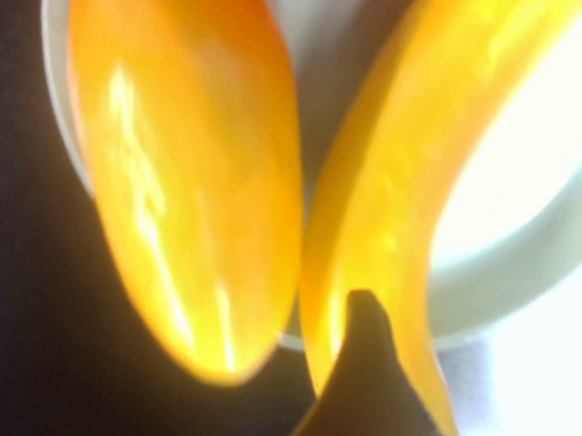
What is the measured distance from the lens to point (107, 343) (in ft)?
0.713

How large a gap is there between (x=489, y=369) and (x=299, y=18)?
134 millimetres

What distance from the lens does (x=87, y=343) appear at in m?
0.218

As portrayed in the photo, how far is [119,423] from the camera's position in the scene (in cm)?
22.2

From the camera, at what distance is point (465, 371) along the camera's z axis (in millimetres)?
205

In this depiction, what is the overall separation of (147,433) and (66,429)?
3.3cm

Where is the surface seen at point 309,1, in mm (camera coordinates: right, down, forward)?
(6, -65, 179)

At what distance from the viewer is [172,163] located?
0.124 meters

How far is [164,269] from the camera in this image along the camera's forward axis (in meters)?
0.128

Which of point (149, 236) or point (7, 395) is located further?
point (7, 395)

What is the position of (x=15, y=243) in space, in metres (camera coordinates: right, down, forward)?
(-0.100, 0.009, 0.213)

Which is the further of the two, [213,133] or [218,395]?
[218,395]

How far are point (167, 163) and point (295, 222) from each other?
3.7cm

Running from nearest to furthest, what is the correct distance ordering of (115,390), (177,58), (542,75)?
(177,58), (542,75), (115,390)

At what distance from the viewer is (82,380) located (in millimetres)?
221

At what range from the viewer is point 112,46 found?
12.2 cm

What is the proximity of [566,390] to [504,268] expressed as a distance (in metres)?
0.056

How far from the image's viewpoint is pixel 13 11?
0.195m

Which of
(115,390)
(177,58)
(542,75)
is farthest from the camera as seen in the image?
(115,390)

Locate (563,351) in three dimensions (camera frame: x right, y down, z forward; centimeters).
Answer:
(9.3, 4.6, 20.2)

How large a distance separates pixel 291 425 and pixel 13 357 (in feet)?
0.359

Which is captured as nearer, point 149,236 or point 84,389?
point 149,236

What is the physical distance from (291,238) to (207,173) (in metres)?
0.029
